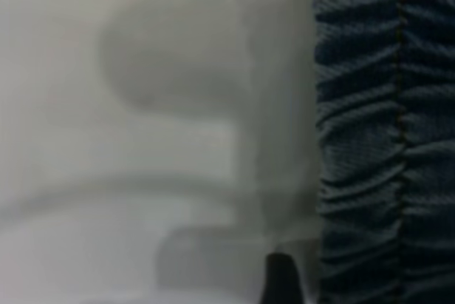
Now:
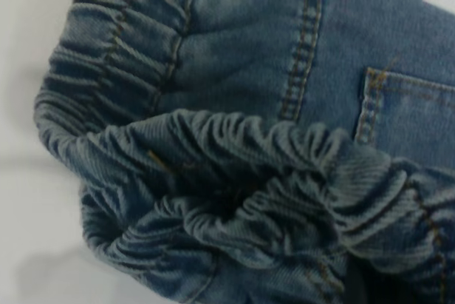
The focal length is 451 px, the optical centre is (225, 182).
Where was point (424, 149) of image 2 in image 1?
out of view
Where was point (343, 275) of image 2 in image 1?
moved
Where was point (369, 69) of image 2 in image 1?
out of view
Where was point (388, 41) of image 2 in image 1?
out of view
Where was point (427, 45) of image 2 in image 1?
out of view
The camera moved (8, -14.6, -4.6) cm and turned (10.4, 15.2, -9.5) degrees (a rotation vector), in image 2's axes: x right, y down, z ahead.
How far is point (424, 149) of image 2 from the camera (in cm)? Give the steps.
Match in image 1: out of view, so can't triangulate
Estimated depth ~ 16.8 cm
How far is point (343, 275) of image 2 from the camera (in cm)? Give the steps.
Match in image 1: it moved, so can't triangulate
Estimated depth ~ 12.7 cm
